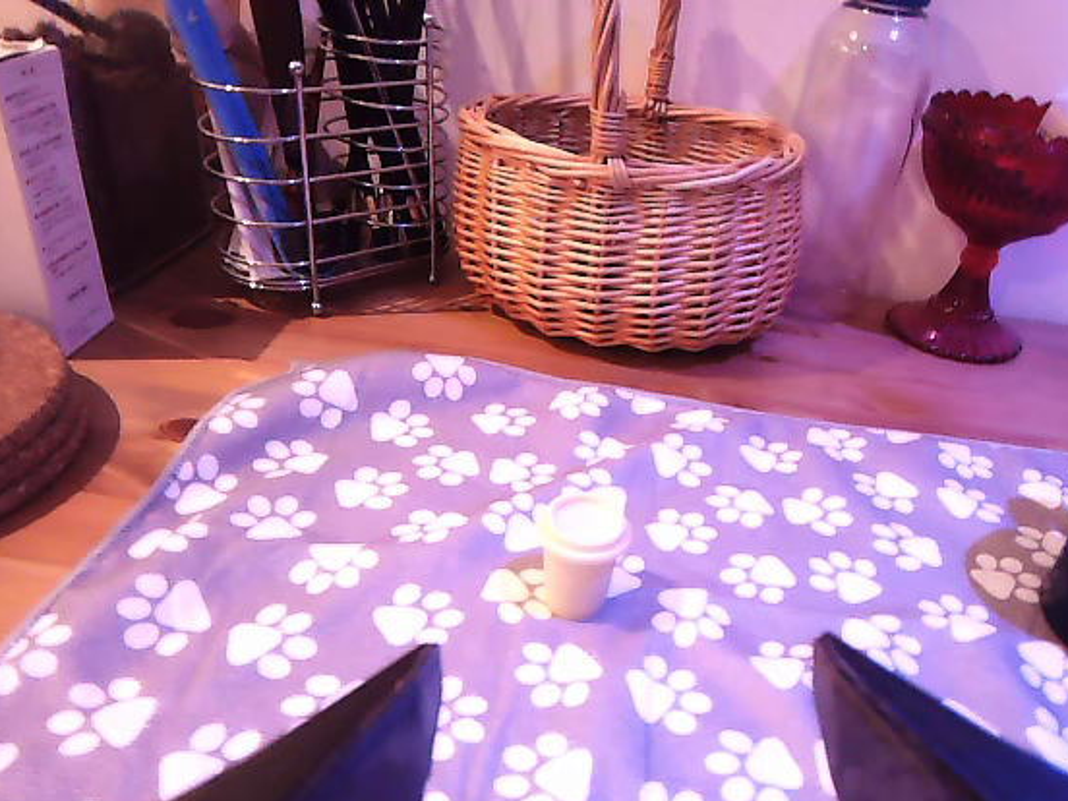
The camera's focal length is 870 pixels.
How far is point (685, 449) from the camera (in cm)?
45.8
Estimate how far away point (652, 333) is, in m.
0.527
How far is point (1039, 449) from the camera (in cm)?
50.1
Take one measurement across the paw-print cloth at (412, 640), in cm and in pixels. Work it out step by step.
Actual size ≈ 39.3 cm
Endpoints: (12, 640), (1039, 640)
Size in pixels = 1039 - 12 = 1027 px
